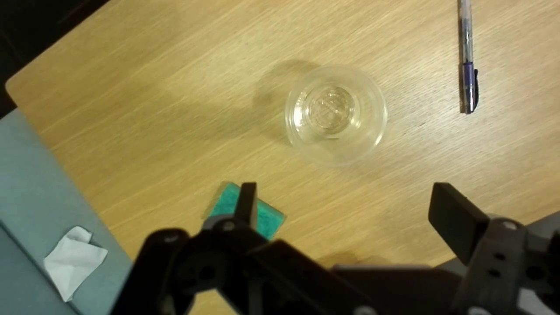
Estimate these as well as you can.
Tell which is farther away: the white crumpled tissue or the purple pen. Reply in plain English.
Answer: The white crumpled tissue lies farther out.
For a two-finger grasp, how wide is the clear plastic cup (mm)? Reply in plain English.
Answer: About 120 mm across.
